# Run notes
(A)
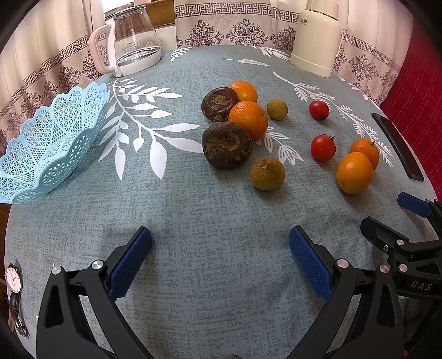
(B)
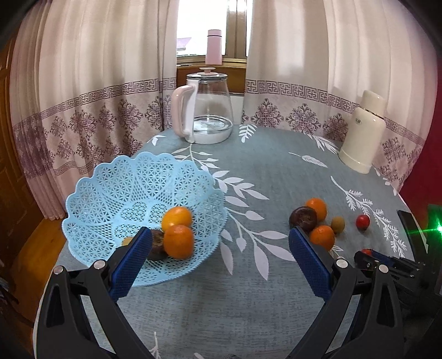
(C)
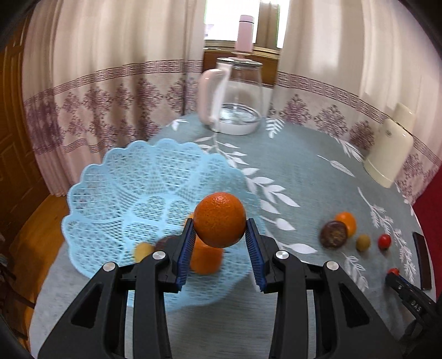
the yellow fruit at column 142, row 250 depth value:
0.15 m
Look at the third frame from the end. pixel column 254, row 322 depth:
0.08 m
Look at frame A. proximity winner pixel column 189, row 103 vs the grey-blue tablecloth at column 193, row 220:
the grey-blue tablecloth at column 193, row 220
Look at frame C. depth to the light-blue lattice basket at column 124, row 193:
0.21 m
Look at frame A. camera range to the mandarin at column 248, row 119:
0.14 m
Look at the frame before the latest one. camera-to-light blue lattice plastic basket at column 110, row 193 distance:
0.23 m
